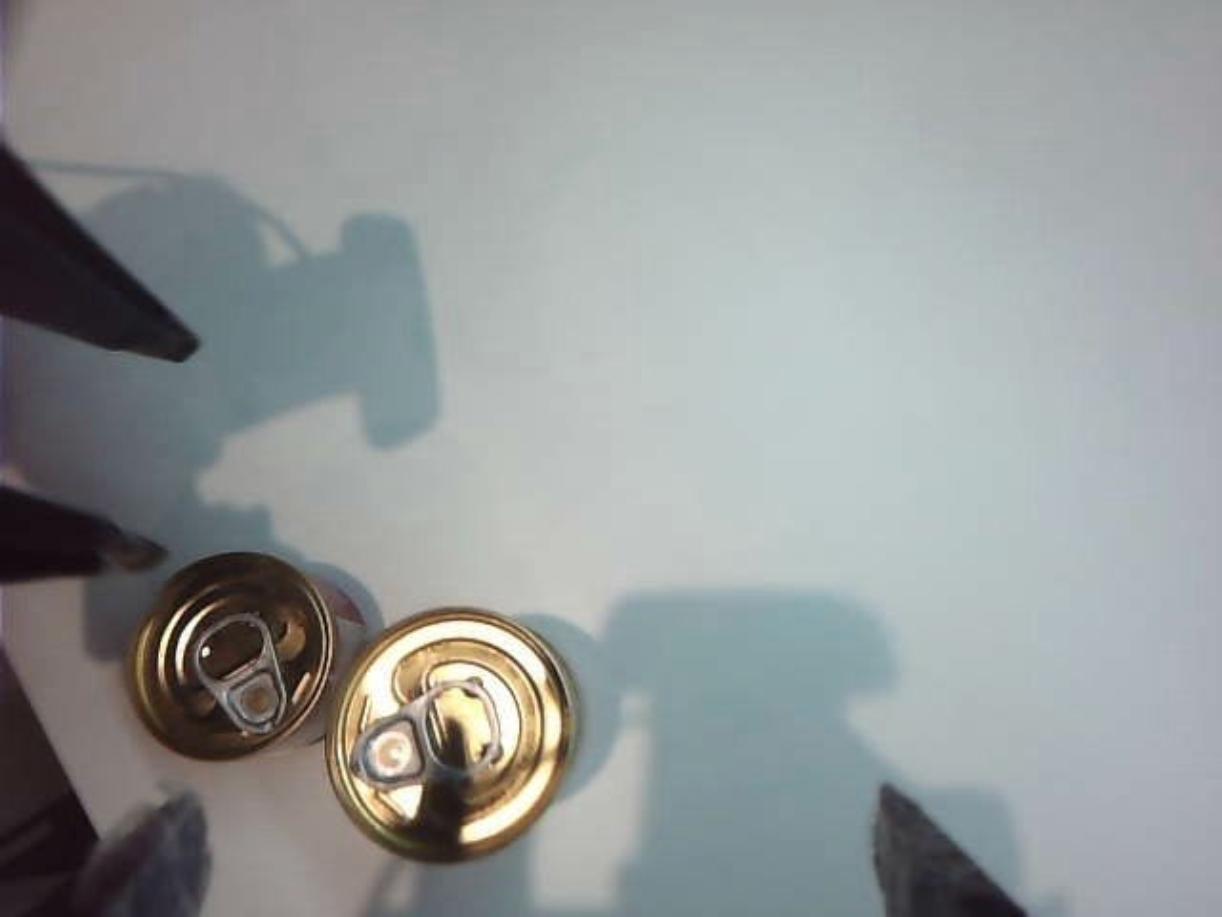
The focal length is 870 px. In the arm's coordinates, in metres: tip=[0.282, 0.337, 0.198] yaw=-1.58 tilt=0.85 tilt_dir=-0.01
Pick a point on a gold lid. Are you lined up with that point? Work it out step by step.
Gold lid: pixel (455, 711)
Going straight down, the gripper lands at: (597, 753)
Gap right in the image ≈ -0.029 m
Gap up in the image ≈ 0.010 m
Image right, in the arm's axes = (cos(yaw), sin(yaw)) = (cos(-1.58), sin(-1.58)) = (-0.009, -1.000)
Image up, in the arm's axes = (-sin(yaw), cos(yaw)) = (1.000, -0.009)
Move = gap right × image right + gap up × image up = -0.029 × (-0.009, -1.000) + 0.010 × (1.000, -0.009) = (0.010, 0.029) m
New position = tip + move = (0.282, 0.337) + (0.010, 0.029) = (0.292, 0.366) m
Distance to move = √(0.010² + 0.029²) = 0.031 m
Lined up (within 0.02 m)? 0.031 ≥ 0.02, so no
